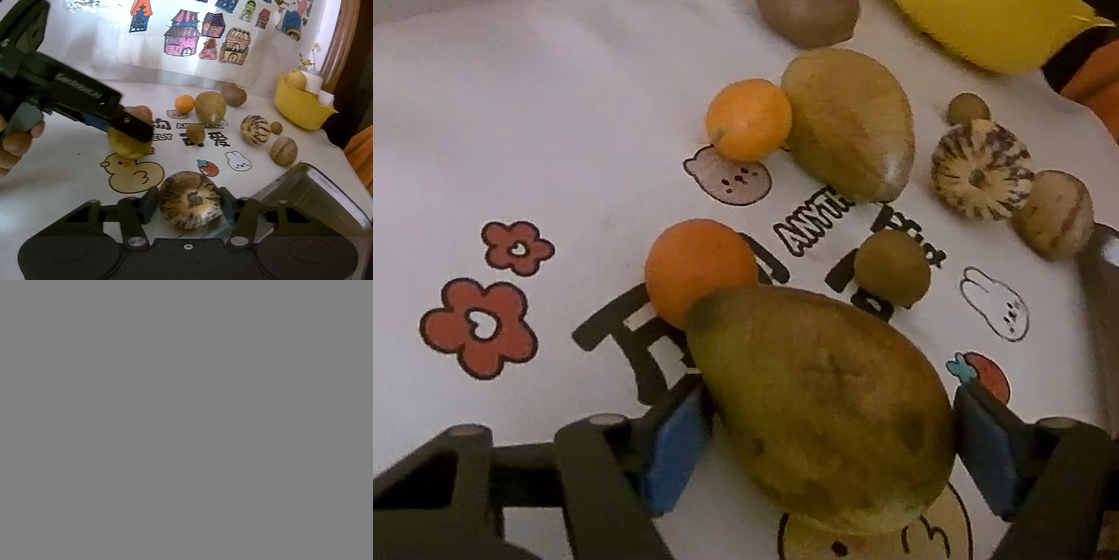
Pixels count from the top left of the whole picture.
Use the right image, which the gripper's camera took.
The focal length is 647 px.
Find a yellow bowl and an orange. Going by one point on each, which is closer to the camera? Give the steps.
Yellow bowl: pixel (985, 9), depth ≈ 46.4 cm
Orange: pixel (699, 267), depth ≈ 17.6 cm
Depths: 17.6 < 46.4
Answer: orange
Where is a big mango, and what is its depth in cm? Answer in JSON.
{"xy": [826, 410], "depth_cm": 13.1}
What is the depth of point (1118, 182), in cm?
53.6
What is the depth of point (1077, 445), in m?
0.093
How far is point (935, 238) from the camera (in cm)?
30.2
